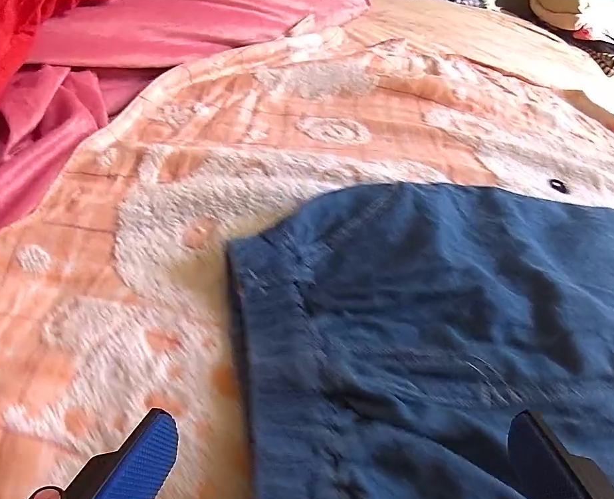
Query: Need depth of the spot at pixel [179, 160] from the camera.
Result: Roughly 31.7 cm
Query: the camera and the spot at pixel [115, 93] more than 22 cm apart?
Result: Yep
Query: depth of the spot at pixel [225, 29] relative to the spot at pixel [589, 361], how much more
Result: Roughly 32.3 cm
